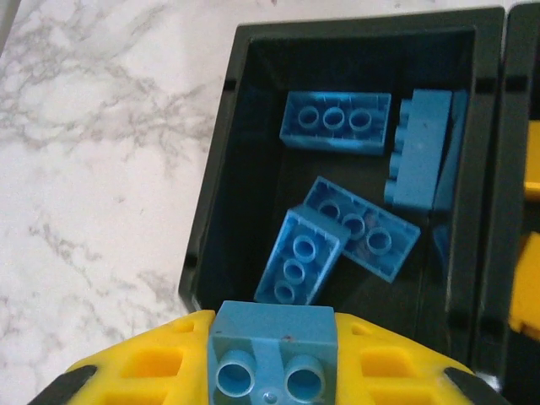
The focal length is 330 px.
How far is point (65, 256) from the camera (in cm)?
29.2
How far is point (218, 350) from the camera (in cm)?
7.1
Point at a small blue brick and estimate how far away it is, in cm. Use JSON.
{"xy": [415, 160], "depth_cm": 17.4}
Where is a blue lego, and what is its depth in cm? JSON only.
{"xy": [321, 120], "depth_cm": 20.9}
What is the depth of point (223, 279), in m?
0.17
